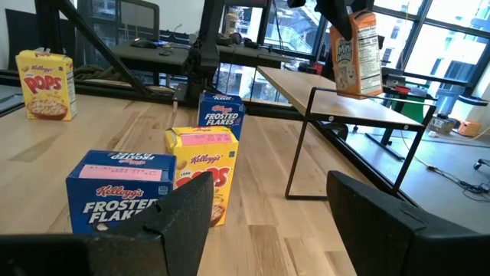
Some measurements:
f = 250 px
> Pulling the yellow cereal box @ x=44, y=67 to centre it in the picture: is the leading edge its right or left side?
right
> Which half of the frame is the better place to drop a tool that must not touch the orange box @ x=356, y=52, right or left?
left
> Which side border of the image, right or left, has more space between it and the yellow cereal box @ x=44, y=67?
right
